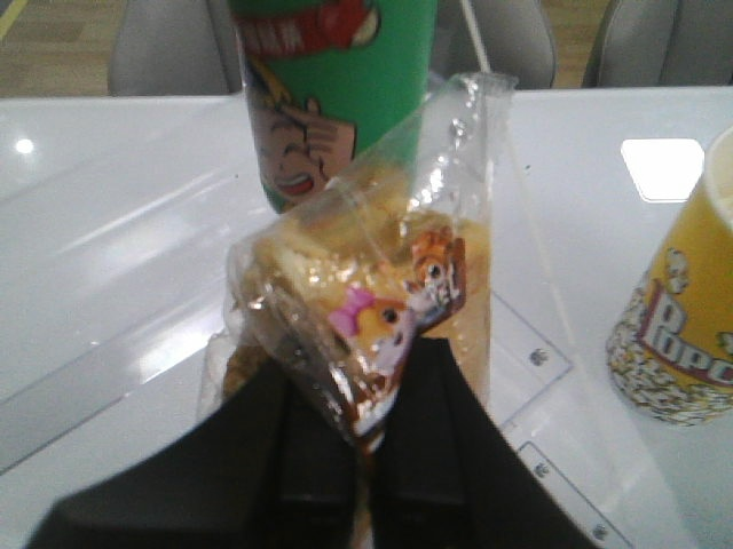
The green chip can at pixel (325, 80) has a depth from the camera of 6.3 inches.
